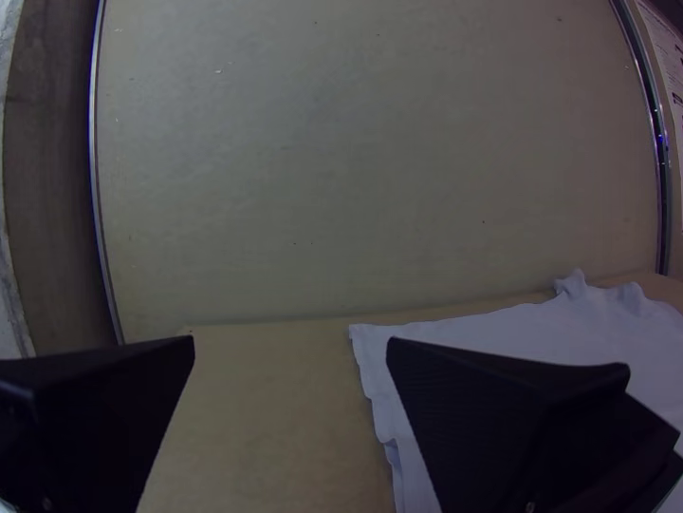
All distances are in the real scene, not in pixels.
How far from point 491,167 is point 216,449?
24.57 inches

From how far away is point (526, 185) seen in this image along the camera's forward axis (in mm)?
587

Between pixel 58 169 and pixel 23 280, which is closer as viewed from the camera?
pixel 23 280

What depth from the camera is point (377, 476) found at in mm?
216

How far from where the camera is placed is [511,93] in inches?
21.78

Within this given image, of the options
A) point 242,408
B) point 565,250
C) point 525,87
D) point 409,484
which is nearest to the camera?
point 409,484

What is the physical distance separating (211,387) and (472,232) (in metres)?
0.51

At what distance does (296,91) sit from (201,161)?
209mm

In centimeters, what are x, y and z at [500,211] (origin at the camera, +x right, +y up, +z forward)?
(31.6, 8.8, 59.0)

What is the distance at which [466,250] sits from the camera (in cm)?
59.7

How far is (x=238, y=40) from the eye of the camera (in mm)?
488

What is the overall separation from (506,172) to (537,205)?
105 mm

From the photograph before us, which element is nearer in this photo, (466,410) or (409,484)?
(466,410)

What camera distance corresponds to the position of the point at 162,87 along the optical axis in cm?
48.9

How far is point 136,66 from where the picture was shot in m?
0.47

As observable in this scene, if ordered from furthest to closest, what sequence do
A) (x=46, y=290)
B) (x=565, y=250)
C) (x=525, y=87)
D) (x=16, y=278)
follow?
(x=565, y=250) → (x=525, y=87) → (x=46, y=290) → (x=16, y=278)

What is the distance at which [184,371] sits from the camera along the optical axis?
3.33 inches

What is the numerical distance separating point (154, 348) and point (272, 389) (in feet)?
0.95

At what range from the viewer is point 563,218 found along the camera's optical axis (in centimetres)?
60.6

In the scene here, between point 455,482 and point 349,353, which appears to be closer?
point 455,482

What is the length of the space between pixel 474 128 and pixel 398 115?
0.15 meters

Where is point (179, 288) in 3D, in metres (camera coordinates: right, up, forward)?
(-0.301, -0.060, 0.561)

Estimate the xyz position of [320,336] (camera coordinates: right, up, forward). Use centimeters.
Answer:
(-2.9, -11.4, 45.7)
